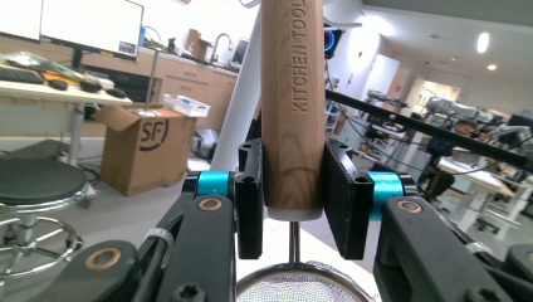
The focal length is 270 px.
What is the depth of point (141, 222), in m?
1.520
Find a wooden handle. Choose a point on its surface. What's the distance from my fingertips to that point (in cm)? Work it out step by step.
Where the fingertips would meet: pixel (289, 169), depth ≈ 11.4 cm
Wooden handle: pixel (291, 16), depth ≈ 9.6 cm
Forward = object depth - fingertip depth = 9.6 - 11.4 = -1.8 cm
Right of the fingertips ≈ -0.1 cm
Down from the fingertips ≈ -5.5 cm
Distance = sqrt(forward^2 + right^2 + down^2) = sqrt((-1.8)^2 + (-0.1)^2 + (-5.5)^2) = 5.8 cm
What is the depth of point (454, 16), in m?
4.440
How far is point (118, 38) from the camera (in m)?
1.571
